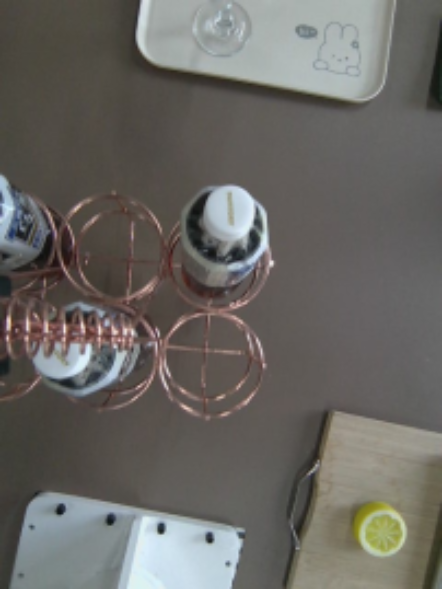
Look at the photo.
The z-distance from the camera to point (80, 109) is 51.3 cm.
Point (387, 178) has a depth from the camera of 54.2 cm.
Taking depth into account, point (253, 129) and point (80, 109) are 21.0 cm apart.
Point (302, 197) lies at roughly 53.5 cm from the camera.
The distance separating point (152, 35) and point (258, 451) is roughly 52.5 cm.
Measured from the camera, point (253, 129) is 52.9 cm away.
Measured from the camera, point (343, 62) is 53.4 cm away.
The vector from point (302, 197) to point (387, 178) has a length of 11.2 cm.
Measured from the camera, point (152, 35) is 51.7 cm away.
